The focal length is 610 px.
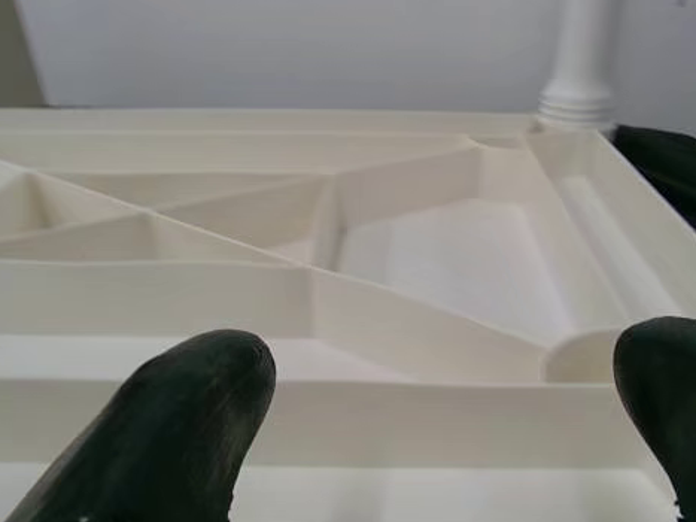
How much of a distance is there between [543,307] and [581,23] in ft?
0.78

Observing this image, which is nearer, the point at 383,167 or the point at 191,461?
the point at 191,461

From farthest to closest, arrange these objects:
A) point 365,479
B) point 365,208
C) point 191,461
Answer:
1. point 365,208
2. point 365,479
3. point 191,461

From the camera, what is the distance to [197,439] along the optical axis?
73 mm

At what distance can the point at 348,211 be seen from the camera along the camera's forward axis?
338 mm

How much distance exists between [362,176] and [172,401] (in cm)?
27.7

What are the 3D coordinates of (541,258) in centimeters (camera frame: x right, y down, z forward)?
(10.1, -0.1, 30.7)

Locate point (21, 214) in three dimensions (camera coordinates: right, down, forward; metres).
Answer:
(-0.171, -0.024, 0.334)

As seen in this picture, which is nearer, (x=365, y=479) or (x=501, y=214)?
(x=365, y=479)

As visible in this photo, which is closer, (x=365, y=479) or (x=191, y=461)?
(x=191, y=461)

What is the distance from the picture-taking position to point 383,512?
158 mm

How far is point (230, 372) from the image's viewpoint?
8.5 cm

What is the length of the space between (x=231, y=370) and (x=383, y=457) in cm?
9.2

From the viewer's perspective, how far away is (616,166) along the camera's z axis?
35.8 cm

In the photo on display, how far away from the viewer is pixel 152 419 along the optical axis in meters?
0.07

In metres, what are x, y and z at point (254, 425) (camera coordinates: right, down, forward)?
(-0.014, 0.025, 0.093)

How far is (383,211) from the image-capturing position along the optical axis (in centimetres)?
35.1

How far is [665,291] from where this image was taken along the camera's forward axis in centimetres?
25.2

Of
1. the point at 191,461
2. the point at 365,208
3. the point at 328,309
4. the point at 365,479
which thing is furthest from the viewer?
the point at 365,208

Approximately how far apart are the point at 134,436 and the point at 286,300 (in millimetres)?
164

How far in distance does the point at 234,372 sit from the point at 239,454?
12mm

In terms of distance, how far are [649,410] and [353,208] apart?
0.862ft

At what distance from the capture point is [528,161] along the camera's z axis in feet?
1.24
